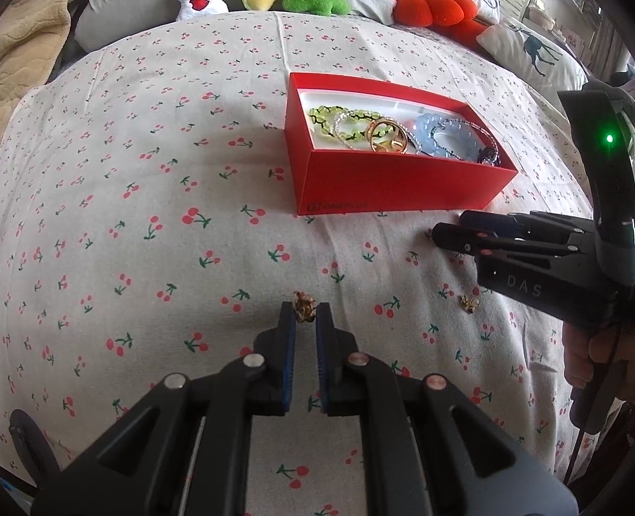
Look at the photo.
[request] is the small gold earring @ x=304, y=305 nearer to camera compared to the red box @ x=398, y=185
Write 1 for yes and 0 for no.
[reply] 1
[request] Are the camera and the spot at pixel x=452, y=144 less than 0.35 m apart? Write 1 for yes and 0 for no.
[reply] 1
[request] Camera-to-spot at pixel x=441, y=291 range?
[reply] Estimated at 0.156 m.
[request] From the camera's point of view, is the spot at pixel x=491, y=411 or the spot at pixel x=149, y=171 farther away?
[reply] I'd go with the spot at pixel x=149, y=171.
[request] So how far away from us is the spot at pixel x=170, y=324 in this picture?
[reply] Maybe 0.117 m.
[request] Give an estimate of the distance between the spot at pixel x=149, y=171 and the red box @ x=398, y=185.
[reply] I get 0.178 m.
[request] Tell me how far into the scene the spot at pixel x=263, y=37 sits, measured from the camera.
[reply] Its depth is about 0.255 m.
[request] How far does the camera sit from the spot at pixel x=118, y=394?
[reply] It's 0.093 m away.
